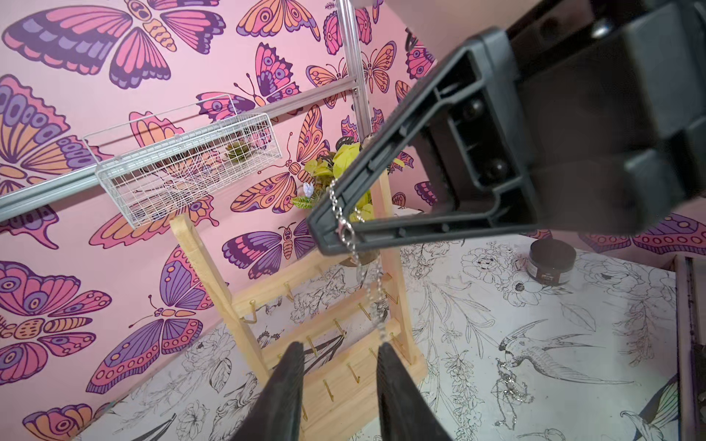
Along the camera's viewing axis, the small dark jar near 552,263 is 478 mm out.
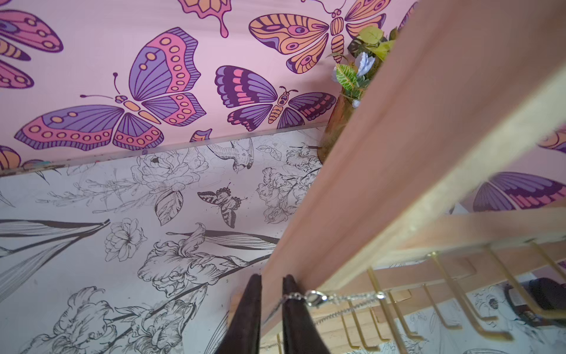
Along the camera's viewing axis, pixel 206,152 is 449 mm out.
